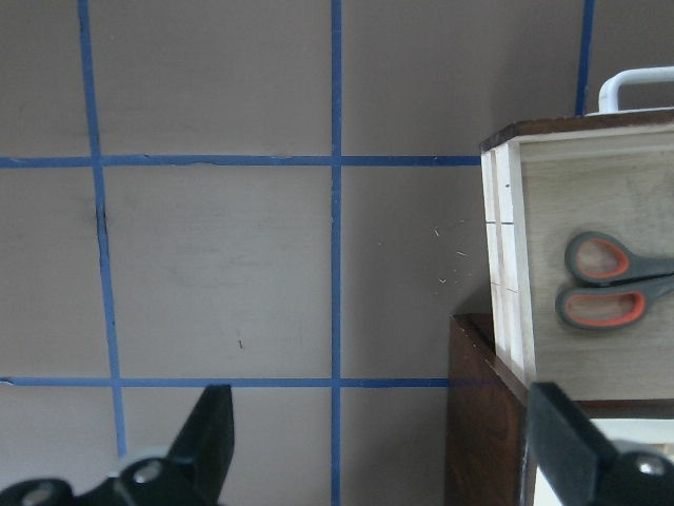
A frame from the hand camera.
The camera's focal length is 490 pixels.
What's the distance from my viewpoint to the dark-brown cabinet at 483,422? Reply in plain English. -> Roughly 41.1 cm from the viewpoint.
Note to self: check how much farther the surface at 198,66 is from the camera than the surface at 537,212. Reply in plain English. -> Just about 9.7 cm.
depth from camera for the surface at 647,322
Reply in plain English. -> I'd estimate 38.8 cm.
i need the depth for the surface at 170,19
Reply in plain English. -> Looks like 47.8 cm.
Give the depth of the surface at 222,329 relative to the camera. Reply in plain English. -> About 51.7 cm.
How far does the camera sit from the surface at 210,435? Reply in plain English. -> Roughly 12.3 cm.
